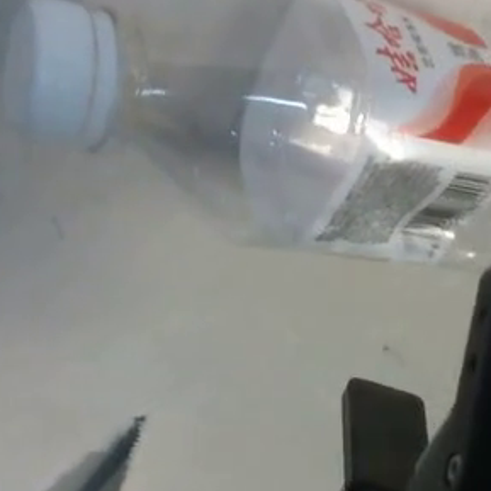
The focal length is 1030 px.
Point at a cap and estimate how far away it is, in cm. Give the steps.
Location: (62, 72)
Endpoints: (52, 140), (75, 4)
Size in the image = sqrt((75 - 52)**2 + (140 - 4)**2) = 138 px
True size ~ 3.1 cm
Distance from the camera = focal length * true size / size in the image = 1030 * 3.1 / 138 = 23.1 cm
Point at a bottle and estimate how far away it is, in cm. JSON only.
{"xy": [333, 116], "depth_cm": 25.1}
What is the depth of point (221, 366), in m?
0.400
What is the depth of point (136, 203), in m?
0.323
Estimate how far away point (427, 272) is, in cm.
39.6
